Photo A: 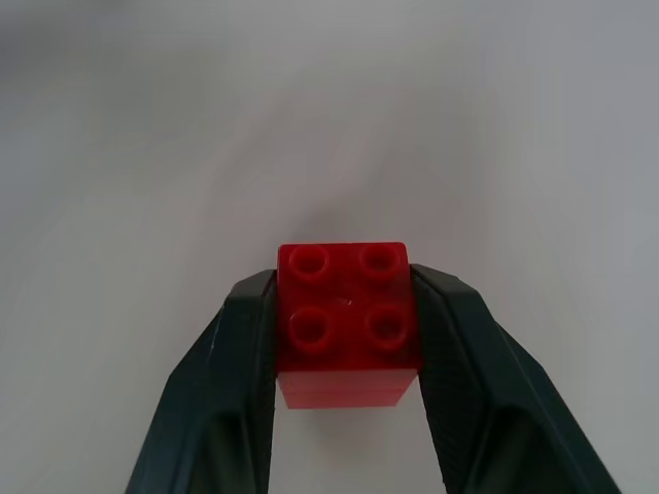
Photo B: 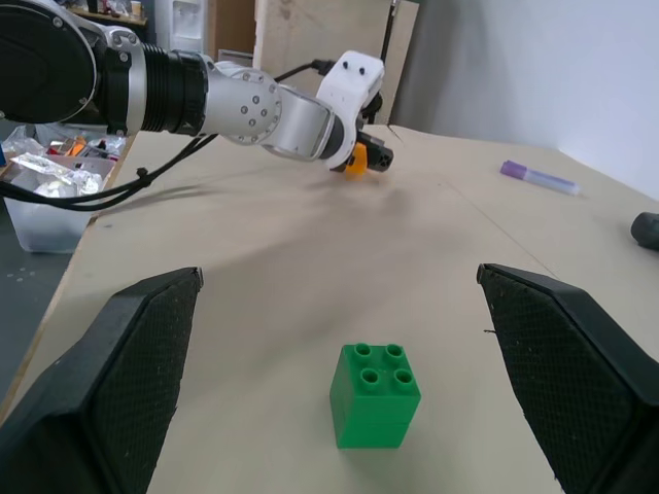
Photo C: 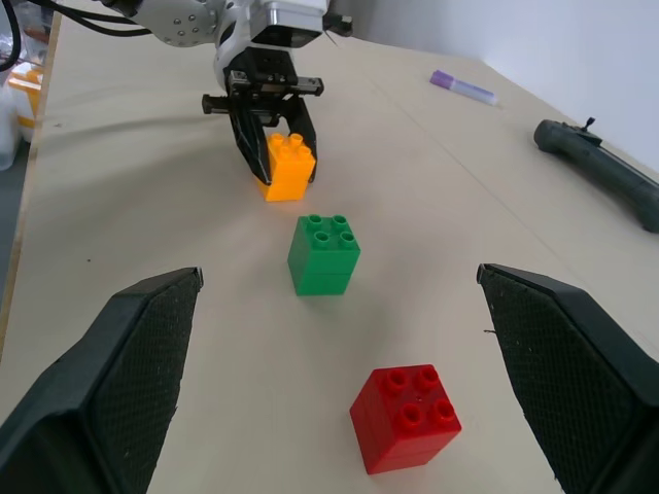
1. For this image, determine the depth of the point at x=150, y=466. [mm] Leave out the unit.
71
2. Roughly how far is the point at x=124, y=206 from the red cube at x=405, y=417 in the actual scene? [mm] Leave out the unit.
223
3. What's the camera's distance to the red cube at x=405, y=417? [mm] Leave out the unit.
160
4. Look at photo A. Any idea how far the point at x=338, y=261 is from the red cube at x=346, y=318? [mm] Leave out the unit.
13
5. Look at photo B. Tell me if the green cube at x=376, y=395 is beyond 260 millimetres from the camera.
no
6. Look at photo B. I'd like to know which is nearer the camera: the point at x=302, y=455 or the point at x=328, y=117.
point at x=302, y=455
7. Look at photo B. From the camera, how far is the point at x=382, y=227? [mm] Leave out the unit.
392
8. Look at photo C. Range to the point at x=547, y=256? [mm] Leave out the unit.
352
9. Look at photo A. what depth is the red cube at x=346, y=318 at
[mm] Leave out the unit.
84
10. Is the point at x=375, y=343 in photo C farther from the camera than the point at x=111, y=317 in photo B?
yes
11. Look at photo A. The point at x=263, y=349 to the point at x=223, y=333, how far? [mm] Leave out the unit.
7
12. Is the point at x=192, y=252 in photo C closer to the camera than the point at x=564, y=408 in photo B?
no
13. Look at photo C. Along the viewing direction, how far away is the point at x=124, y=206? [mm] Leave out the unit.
273
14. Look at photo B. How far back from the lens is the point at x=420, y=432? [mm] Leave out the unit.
203
